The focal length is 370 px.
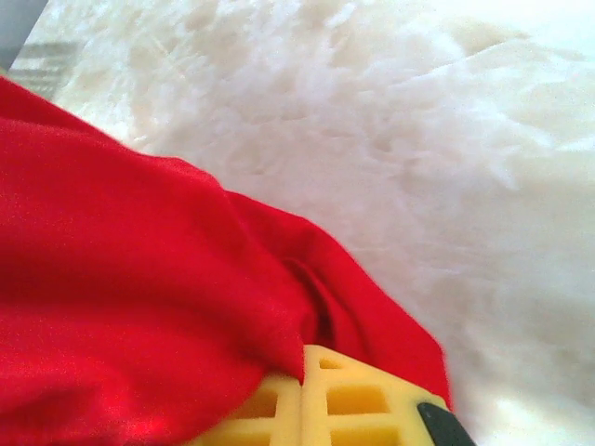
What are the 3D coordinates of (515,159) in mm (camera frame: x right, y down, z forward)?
(111, -34, 184)

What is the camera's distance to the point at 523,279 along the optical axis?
165mm

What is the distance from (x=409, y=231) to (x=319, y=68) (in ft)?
0.47

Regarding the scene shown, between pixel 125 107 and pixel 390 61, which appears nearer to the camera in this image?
pixel 390 61

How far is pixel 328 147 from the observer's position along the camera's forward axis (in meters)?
0.23

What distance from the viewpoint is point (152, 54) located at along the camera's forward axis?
0.36 m

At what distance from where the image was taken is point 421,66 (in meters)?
0.23

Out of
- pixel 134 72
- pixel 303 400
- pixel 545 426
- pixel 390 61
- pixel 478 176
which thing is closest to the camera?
pixel 303 400

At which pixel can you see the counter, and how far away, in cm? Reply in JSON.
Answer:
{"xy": [419, 139], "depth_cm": 21.0}

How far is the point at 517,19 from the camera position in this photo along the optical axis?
8.28 inches

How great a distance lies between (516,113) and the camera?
0.630 feet

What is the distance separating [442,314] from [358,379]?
11.8 cm

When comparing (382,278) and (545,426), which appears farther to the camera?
(382,278)

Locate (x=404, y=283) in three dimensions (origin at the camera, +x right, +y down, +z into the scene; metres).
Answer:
(0.055, 0.029, 0.187)

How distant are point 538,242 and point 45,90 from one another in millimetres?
528

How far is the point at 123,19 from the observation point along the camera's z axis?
1.371 ft

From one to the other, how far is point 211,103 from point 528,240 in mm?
245

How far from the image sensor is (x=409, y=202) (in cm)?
20.0

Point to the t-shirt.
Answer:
[121, 306]
